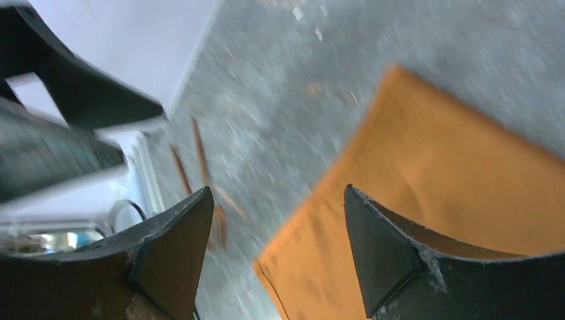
the soft orange-brown cloth napkin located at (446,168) L/R of the jaws: right
the soft orange-brown cloth napkin along-axis offset from fingertips: 1.5 inches
